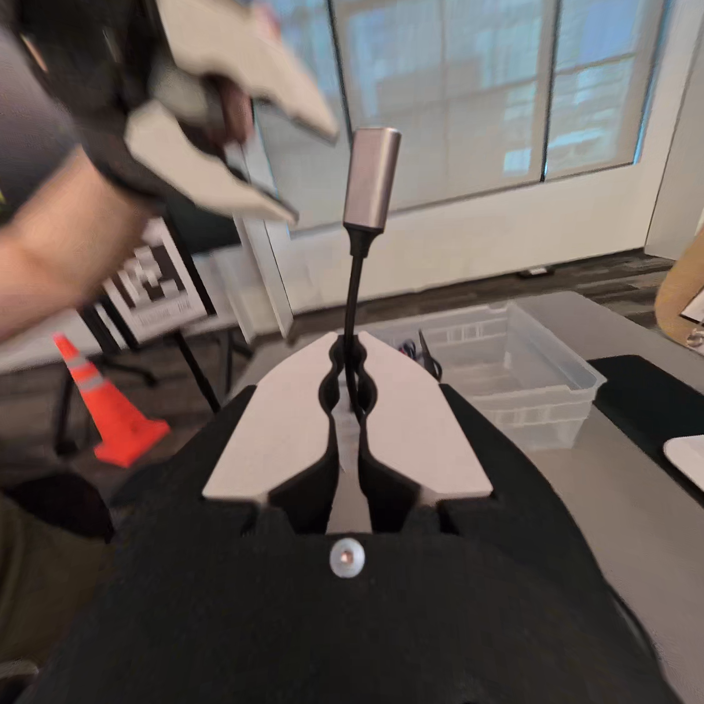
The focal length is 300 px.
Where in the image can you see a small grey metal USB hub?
(371, 179)

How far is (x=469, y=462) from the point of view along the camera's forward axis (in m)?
0.071

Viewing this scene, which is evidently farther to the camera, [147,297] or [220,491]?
[147,297]

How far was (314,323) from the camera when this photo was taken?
2.804 metres

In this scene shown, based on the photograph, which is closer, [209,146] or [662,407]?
[209,146]

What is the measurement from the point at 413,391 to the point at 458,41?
313.7 cm

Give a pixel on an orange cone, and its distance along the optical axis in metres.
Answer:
(110, 411), 1.587 metres

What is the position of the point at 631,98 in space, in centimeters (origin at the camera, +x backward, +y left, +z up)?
(-226.1, -213.7, 194.3)

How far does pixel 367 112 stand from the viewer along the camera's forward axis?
233.1 centimetres

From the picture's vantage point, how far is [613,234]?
2651 millimetres

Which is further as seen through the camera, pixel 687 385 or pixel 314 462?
pixel 687 385

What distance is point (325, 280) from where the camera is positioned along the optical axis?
9.485ft

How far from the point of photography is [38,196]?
1276mm

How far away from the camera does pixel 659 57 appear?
210.9 cm

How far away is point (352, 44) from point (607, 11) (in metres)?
1.778

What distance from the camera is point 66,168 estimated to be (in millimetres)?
1224

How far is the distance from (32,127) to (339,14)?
6.907ft

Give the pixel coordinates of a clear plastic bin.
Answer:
(533, 384)

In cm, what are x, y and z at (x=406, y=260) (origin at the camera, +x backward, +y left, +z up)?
(-278.5, -51.0, 86.6)

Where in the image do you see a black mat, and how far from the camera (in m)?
(647, 392), 0.380 m

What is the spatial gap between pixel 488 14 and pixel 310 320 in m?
2.595
